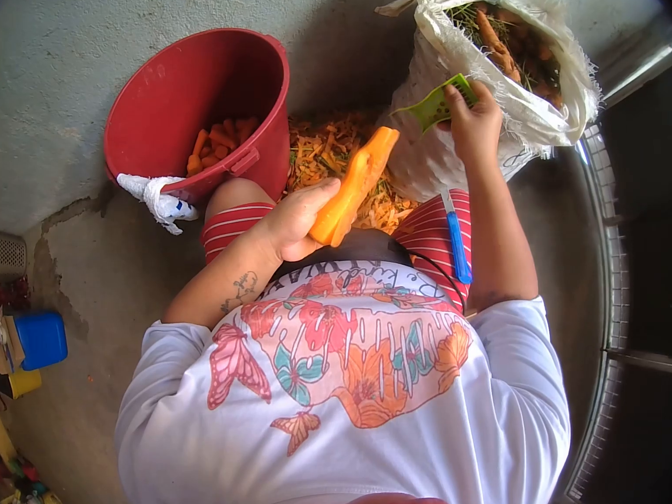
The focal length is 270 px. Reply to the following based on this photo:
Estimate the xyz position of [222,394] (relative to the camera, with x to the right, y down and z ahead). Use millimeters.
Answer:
(-100, 128, 200)

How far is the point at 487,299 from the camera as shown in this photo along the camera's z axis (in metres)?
0.333

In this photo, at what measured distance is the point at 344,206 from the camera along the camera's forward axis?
1.025 feet

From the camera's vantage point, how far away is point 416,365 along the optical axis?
222mm

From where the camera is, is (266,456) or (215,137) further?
(215,137)

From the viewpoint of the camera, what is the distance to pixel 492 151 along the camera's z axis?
0.897 feet

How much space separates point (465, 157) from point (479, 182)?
0.037 meters

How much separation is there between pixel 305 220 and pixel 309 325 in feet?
0.376

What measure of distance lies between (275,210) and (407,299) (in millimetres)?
175

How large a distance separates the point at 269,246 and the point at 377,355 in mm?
170

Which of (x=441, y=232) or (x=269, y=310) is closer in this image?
(x=269, y=310)

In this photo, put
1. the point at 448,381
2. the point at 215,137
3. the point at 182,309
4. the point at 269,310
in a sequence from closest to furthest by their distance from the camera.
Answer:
the point at 448,381
the point at 269,310
the point at 182,309
the point at 215,137

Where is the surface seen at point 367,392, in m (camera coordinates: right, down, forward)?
(0.029, 0.123, 0.212)

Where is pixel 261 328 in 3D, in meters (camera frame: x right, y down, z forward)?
(-0.072, 0.074, 0.248)

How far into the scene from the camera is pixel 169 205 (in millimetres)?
459

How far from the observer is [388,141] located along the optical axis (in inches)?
12.51

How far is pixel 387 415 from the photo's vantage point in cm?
19.3

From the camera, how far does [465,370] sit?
215 mm

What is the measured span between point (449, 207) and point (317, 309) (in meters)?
0.339

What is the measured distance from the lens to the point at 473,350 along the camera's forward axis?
0.778 feet

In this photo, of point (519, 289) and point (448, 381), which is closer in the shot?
point (448, 381)

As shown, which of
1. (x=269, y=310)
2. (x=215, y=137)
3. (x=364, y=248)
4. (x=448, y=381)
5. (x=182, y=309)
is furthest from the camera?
(x=215, y=137)

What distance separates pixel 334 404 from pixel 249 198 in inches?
14.87
